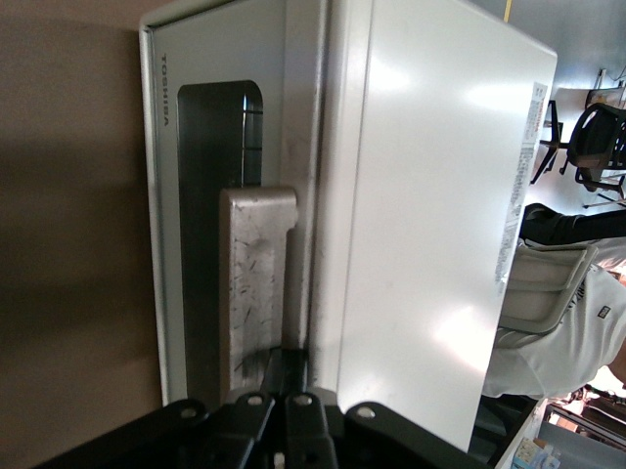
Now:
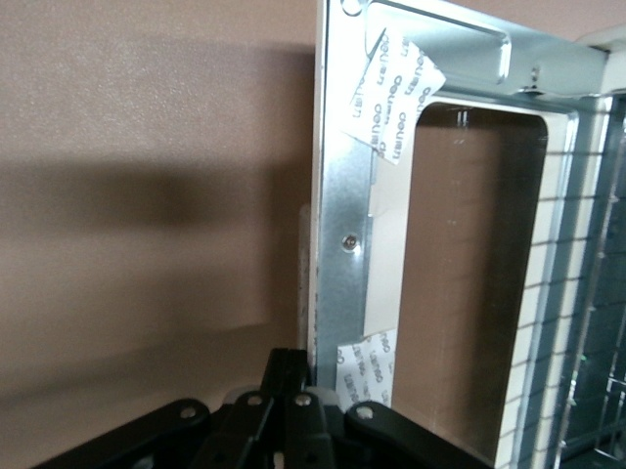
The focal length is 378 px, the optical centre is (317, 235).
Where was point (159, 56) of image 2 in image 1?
out of view
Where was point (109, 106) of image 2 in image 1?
out of view
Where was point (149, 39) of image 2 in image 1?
out of view
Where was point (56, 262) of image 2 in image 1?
out of view
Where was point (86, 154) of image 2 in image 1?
out of view
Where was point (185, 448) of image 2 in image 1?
on the gripper
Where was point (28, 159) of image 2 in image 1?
out of view
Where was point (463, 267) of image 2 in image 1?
[96, 212]
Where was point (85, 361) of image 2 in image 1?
out of view
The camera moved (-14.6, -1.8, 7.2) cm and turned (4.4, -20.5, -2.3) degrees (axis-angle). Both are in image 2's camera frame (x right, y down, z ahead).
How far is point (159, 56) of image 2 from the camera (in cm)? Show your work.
Match in image 1: out of view, so can't triangulate
Depth by eye ≈ 14.9 cm
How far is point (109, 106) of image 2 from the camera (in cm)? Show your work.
Match in image 1: out of view, so can't triangulate
Depth by eye ≈ 14.6 cm
